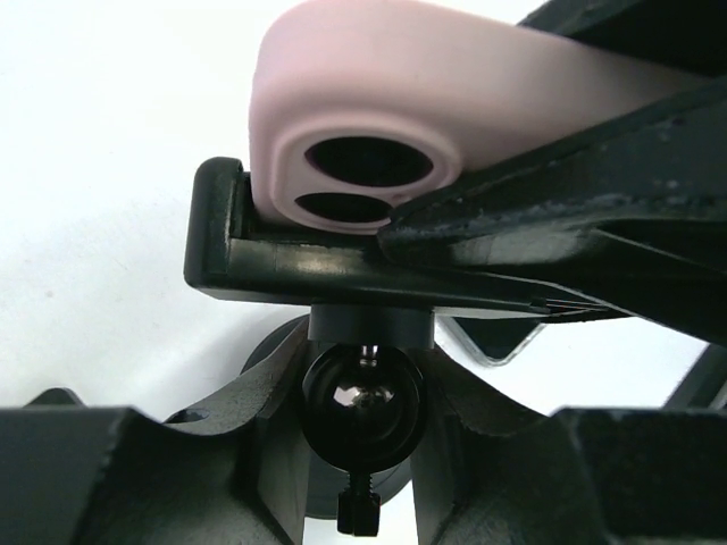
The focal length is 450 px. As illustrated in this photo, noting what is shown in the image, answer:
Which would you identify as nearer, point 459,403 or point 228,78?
point 459,403

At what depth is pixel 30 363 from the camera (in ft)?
0.775

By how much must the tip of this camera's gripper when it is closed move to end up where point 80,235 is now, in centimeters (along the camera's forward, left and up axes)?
(10.8, 16.5, 4.3)

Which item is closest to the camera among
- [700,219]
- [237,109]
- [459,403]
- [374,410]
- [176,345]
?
[700,219]

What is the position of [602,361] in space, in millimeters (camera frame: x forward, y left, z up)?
(288, -154, -53)

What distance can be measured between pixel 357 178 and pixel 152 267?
227mm

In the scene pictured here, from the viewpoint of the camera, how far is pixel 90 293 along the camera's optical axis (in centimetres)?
25.0

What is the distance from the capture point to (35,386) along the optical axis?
234 mm

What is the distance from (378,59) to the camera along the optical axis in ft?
0.154

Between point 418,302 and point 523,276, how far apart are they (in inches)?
0.94

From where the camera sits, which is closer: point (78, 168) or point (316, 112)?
point (316, 112)

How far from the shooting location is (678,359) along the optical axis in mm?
297

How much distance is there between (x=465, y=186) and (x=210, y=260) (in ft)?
0.167

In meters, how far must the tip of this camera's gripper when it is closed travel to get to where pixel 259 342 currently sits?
0.124

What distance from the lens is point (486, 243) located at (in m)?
0.066

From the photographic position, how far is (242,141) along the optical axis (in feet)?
0.944

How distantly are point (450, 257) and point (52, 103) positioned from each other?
1.005ft

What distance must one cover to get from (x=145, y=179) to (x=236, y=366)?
128 mm

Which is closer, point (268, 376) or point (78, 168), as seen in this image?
point (268, 376)

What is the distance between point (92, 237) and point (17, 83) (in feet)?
0.374

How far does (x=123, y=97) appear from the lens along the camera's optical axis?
0.283m

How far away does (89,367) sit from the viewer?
0.240 metres

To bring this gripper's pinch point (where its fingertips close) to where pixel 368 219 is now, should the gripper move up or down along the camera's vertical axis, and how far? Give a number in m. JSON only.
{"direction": "up", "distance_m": 0.028}

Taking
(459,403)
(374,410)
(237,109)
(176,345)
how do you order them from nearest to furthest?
(459,403) → (374,410) → (176,345) → (237,109)

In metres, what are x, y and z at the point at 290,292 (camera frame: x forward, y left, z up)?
(0.091, 0.015, -0.003)

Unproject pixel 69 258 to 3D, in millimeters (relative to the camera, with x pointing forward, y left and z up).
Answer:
(253, 170, 12)

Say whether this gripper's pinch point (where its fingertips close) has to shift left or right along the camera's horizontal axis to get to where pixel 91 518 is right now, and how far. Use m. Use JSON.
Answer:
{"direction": "left", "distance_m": 0.017}
